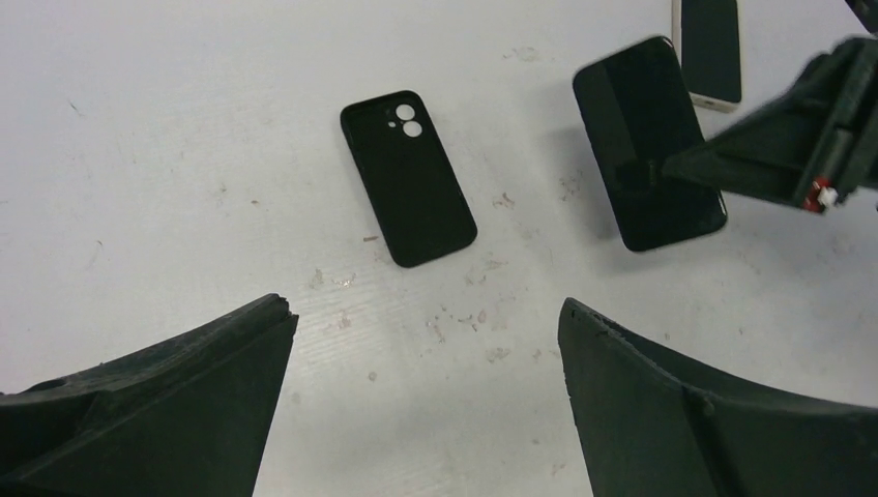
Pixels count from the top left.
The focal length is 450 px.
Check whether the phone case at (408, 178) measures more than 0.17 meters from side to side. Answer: Nope
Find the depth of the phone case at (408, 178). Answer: 38.6 centimeters
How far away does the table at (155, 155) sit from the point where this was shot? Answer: 35.9 centimeters
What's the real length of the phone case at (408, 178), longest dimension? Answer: 15.4 centimeters
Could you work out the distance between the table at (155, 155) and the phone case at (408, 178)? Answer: 20.5 centimeters
